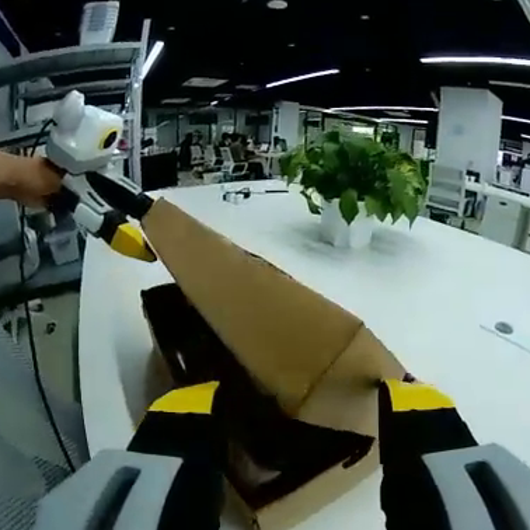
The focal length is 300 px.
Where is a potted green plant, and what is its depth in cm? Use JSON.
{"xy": [356, 180], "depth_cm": 65.4}
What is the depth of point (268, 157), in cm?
557.2
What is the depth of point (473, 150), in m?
4.569
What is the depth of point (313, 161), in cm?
69.1
